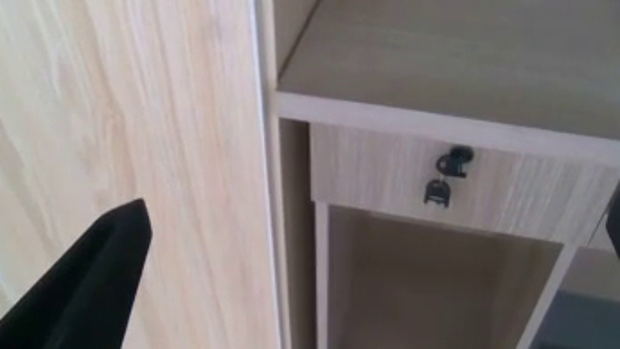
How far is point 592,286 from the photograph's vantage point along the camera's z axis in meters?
1.17

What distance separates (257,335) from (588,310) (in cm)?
71.2

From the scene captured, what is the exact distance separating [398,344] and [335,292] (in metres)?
0.22

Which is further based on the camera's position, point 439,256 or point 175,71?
point 439,256

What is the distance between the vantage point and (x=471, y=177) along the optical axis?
0.58 m

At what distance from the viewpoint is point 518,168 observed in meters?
0.56

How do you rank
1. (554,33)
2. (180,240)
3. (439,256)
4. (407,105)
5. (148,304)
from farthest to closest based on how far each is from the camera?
(439,256) → (148,304) → (180,240) → (554,33) → (407,105)

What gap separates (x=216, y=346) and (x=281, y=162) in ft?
1.24

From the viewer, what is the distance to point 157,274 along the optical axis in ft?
2.53

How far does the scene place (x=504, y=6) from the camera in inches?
26.33

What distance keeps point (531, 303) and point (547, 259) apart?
0.08 m

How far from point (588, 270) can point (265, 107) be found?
85.9 centimetres

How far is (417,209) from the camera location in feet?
2.03

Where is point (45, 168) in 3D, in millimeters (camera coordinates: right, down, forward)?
(-303, -6, 691)

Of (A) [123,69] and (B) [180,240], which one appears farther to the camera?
(B) [180,240]

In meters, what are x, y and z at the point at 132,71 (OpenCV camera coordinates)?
(-0.167, -0.095, 0.575)

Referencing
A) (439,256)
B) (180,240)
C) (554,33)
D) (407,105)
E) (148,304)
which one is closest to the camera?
(407,105)

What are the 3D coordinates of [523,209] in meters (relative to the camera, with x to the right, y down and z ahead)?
(0.215, 0.036, 0.593)

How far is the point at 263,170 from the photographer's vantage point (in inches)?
24.36

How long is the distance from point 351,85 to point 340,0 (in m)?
0.15

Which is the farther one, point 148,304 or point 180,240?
point 148,304

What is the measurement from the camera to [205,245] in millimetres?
718

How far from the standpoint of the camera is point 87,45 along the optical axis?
0.57 metres
